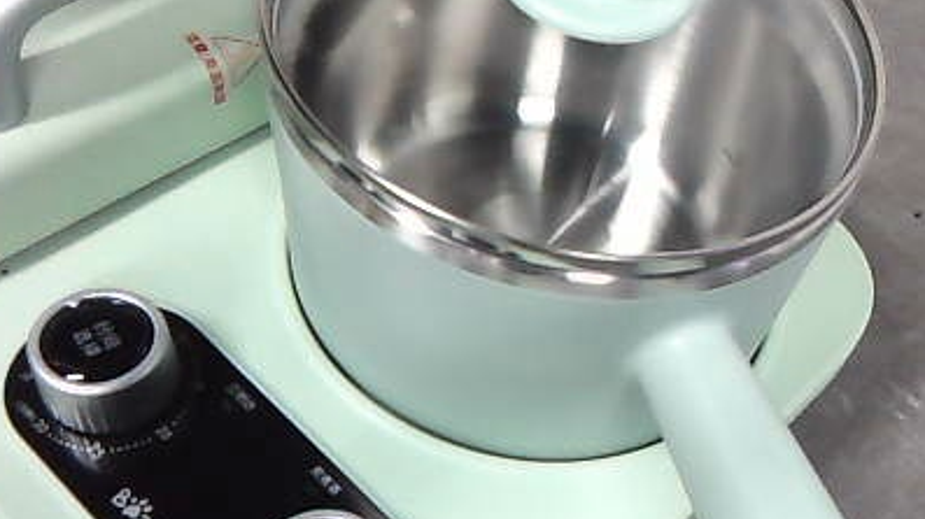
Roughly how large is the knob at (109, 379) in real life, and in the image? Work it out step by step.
Physical size ≈ 3.6 cm
Opposite edges: (81, 294), (126, 429)
Size in pixels = √((126 − 81)² + (429 − 294)²) = 142 px
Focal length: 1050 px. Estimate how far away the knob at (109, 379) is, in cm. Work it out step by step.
Depth = focal length × physical size ÷ size in pixels = 1050 × 3.6 ÷ 142 = 26.6 cm
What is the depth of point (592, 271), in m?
0.225
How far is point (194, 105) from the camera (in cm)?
31.2
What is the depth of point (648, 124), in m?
0.302
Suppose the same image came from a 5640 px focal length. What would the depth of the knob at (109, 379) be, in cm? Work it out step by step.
Depth = focal length × physical size ÷ size in pixels = 5640 × 3.6 ÷ 142 = 143.0 cm
